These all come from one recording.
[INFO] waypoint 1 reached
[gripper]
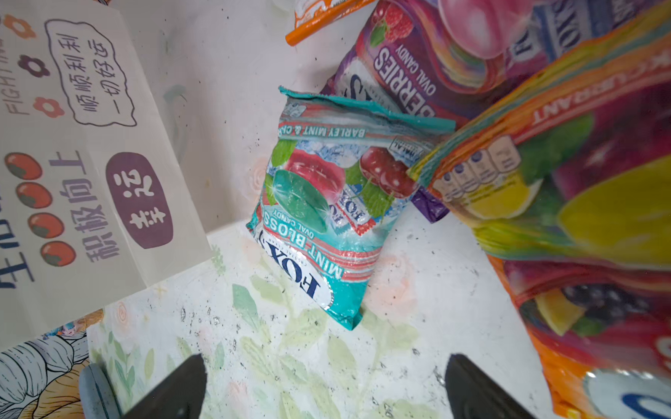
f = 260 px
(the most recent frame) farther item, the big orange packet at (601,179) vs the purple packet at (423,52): The purple packet.
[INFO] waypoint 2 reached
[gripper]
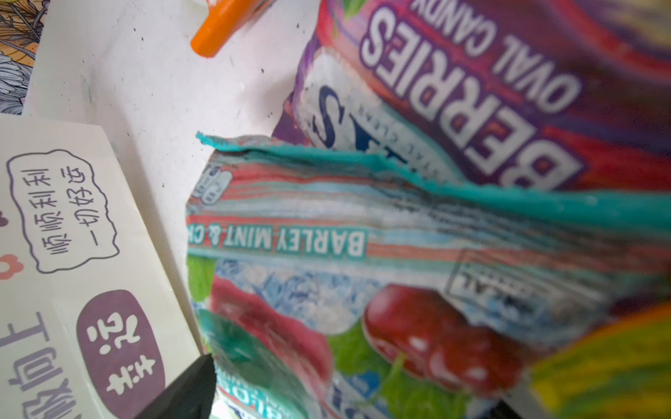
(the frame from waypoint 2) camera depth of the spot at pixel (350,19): 69 millimetres.
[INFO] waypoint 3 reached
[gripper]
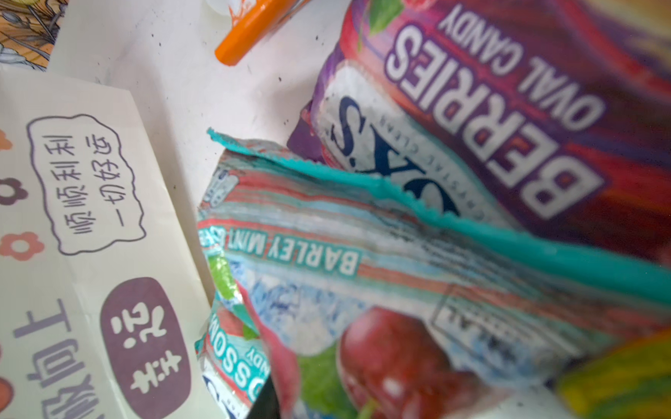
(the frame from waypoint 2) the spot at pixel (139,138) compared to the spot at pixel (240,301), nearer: The spot at pixel (240,301).
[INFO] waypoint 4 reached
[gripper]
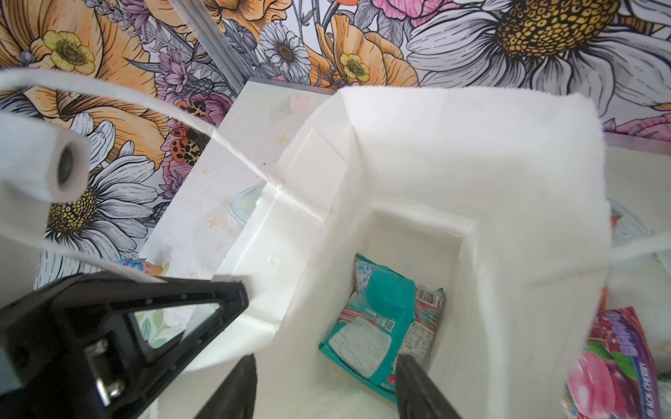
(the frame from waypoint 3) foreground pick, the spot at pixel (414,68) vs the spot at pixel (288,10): The spot at pixel (414,68).
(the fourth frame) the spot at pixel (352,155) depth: 192 millimetres.
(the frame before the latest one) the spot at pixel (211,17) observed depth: 158 millimetres.
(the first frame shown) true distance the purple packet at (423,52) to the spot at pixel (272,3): 179 millimetres.
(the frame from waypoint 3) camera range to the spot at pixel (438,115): 62 millimetres.
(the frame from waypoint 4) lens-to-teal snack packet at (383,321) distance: 302 millimetres.
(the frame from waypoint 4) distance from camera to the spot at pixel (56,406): 99 millimetres.
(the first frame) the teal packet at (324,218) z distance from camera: 170 millimetres.
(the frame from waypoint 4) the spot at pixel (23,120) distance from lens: 100 millimetres.
